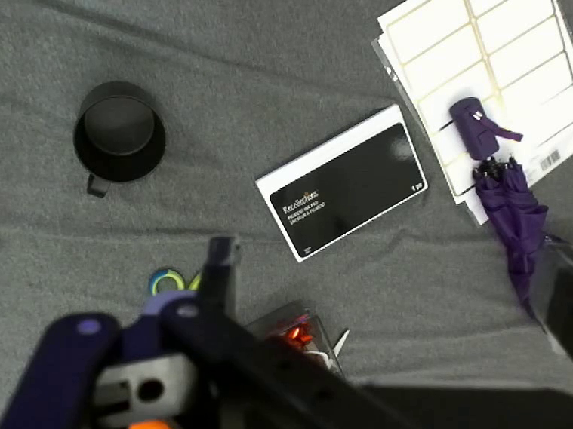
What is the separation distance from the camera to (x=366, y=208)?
0.702 metres

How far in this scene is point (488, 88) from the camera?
0.695 m

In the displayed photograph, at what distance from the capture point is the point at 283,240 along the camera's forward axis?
2.283ft

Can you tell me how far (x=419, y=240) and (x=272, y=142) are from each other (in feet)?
0.841

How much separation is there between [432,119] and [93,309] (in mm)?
473

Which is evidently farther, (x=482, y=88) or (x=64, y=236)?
(x=482, y=88)

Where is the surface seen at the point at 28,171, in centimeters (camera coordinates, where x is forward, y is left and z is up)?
(58.0, 27.0, 4.5)

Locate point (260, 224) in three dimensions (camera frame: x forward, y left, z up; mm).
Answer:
(677, 31, -12)

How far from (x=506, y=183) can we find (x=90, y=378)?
69.9 centimetres

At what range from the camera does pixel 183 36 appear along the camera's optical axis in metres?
0.571

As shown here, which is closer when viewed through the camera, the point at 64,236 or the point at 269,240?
the point at 64,236

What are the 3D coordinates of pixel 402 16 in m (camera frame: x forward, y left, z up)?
(0.627, -0.133, 0.227)

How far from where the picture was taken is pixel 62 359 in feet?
0.321

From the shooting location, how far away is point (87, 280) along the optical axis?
0.644 meters

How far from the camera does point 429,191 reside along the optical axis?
72.7cm

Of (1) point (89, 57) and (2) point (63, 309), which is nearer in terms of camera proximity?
(1) point (89, 57)

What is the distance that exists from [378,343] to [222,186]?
0.337 m

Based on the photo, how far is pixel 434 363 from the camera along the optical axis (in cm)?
83.7

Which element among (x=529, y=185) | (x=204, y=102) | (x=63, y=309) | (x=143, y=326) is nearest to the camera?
(x=143, y=326)

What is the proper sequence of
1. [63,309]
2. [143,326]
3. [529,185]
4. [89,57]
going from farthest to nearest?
[529,185] → [63,309] → [89,57] → [143,326]

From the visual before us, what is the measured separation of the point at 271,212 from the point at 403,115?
0.200 m

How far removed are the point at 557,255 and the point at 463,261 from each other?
0.662m

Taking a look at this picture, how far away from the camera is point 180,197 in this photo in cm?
63.7
